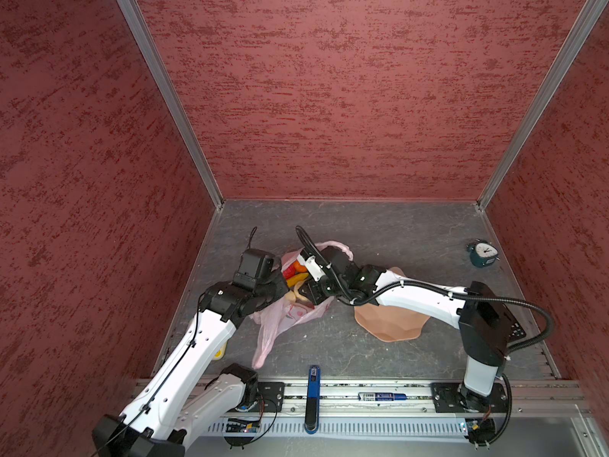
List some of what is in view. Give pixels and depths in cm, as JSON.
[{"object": "small teal alarm clock", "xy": [483, 253], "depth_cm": 101.9}, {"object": "blue black handheld tool", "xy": [311, 425], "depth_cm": 67.2}]
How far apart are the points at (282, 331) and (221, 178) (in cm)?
75.1
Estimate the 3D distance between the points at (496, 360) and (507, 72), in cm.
84.0
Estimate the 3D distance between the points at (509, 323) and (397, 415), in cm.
43.8
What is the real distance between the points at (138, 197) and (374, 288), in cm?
69.6
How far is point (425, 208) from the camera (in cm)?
122.8
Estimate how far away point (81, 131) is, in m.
0.605
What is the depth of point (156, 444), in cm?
37.1
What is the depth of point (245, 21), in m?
0.744
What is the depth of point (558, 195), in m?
0.855
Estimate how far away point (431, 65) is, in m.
0.830
